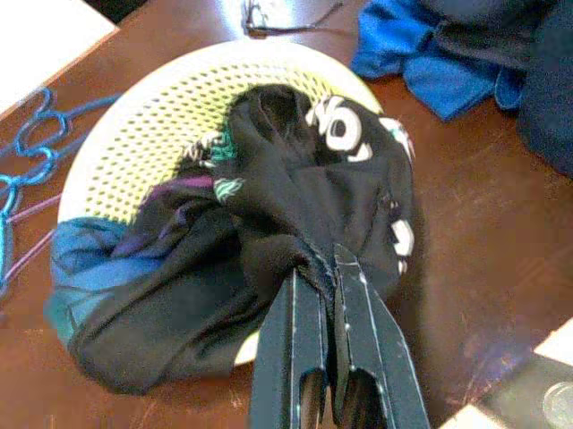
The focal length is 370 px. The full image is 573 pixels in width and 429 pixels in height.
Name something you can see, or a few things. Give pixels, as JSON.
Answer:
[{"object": "black garment", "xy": [295, 206]}]

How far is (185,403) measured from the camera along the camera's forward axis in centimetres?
32.2

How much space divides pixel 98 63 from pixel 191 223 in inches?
16.82

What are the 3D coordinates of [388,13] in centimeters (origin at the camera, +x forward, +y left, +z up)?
(39.2, -10.6, 21.4)

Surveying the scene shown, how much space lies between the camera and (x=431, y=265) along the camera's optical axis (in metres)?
0.31

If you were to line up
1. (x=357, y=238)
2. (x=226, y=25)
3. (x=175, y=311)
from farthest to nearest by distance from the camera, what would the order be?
(x=226, y=25)
(x=175, y=311)
(x=357, y=238)

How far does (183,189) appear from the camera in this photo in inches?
11.63

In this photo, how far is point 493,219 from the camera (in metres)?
0.31

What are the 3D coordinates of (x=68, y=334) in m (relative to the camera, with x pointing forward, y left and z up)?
(0.221, 0.134, -0.074)

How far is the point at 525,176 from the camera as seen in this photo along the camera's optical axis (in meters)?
0.32

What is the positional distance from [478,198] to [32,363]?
47.2 centimetres

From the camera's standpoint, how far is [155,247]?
282mm

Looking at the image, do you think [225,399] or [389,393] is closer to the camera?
[389,393]

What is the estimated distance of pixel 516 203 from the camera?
31.5 centimetres

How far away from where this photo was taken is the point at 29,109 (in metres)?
0.56

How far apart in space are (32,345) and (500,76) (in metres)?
0.55

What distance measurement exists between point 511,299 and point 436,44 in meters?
0.25

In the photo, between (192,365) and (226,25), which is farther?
(226,25)
